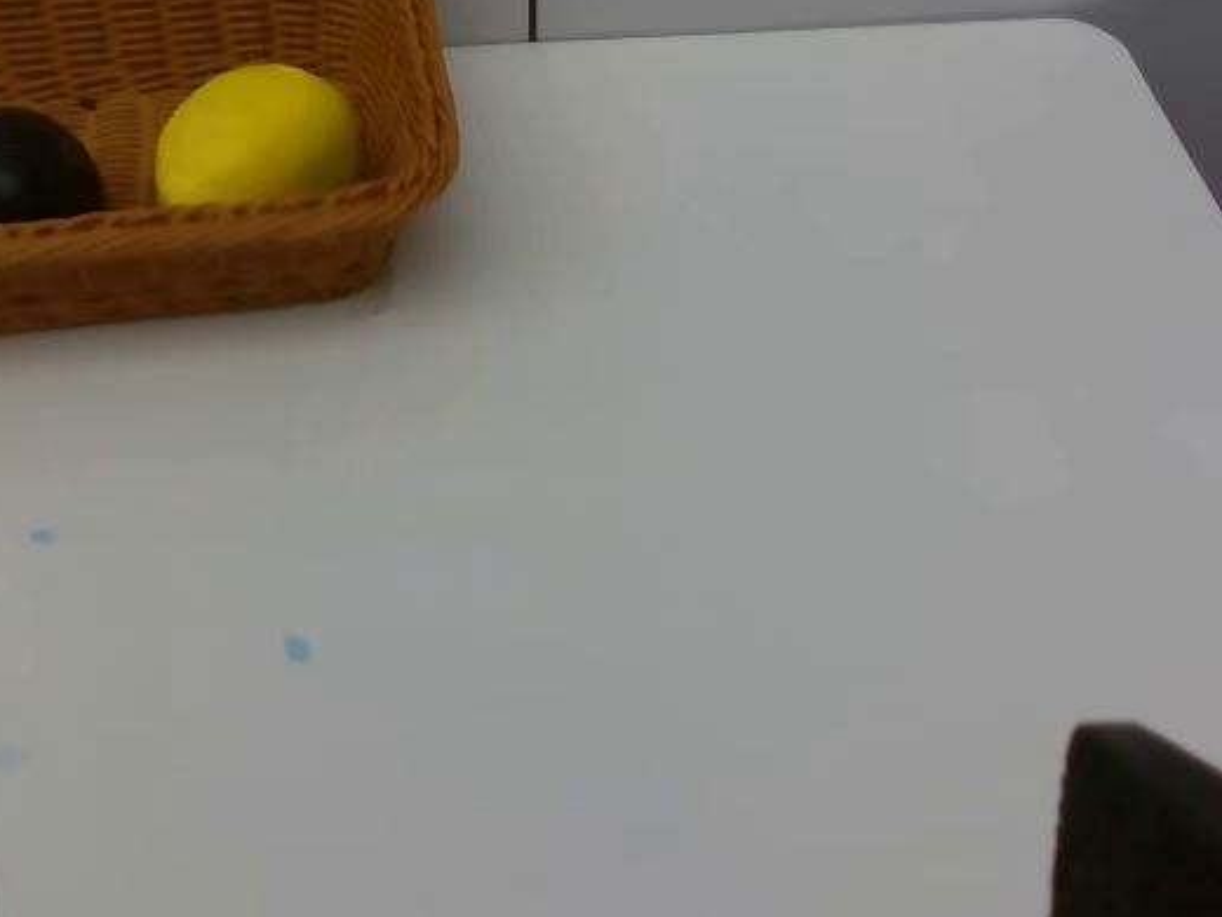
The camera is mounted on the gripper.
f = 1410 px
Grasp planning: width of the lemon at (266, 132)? It measures about 7.4 cm.
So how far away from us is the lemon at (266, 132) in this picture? Approximately 51.7 cm.
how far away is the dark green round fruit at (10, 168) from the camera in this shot 51.0 cm, roughly.
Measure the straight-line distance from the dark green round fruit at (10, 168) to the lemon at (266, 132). Close to 9.2 cm.
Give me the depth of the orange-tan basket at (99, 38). The camera is 62.2 cm from the orange-tan basket at (99, 38).
